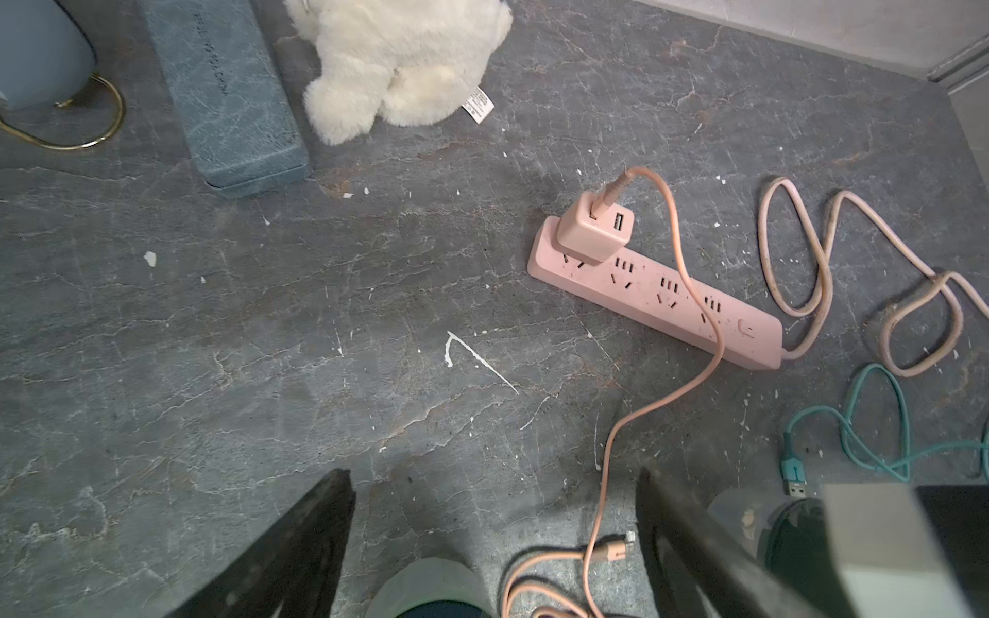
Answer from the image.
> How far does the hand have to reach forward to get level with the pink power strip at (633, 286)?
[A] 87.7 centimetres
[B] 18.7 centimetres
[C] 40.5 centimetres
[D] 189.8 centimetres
B
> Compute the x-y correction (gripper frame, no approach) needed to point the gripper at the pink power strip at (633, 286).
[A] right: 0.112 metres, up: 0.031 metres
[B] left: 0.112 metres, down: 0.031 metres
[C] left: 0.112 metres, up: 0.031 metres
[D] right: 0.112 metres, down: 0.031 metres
D
